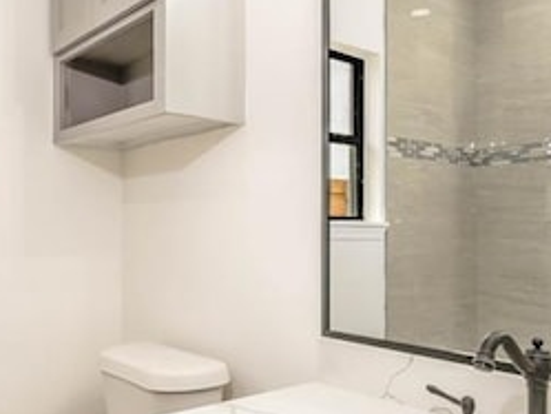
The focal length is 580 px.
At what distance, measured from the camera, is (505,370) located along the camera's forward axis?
3.73 ft

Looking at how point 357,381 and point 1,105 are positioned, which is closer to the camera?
point 357,381

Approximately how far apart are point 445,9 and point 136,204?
3.95 feet

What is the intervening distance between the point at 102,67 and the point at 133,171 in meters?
0.39

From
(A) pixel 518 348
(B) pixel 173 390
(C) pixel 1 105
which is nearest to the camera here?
(A) pixel 518 348

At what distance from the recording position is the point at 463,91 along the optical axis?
1.26 meters

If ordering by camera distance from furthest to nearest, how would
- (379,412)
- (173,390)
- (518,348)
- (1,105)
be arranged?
(1,105)
(173,390)
(379,412)
(518,348)

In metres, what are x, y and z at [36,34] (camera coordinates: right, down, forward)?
(-0.82, -0.59, 1.91)

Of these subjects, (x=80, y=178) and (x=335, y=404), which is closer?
(x=335, y=404)

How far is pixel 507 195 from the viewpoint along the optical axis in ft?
3.90

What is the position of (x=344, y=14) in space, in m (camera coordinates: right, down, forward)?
(0.15, -0.45, 1.45)

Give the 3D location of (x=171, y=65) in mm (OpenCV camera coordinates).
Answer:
(-277, -362, 1495)

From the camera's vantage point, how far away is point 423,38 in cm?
134

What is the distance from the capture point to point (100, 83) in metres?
2.06

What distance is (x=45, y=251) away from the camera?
191 cm

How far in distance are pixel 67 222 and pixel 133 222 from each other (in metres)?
0.24

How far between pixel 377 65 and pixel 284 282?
579mm

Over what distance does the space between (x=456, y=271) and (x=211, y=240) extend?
75 centimetres

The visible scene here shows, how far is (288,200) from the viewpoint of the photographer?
154cm

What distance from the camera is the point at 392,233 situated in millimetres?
1366

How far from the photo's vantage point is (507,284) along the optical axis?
1178mm

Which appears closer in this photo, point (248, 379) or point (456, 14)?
point (456, 14)

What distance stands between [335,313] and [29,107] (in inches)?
48.3
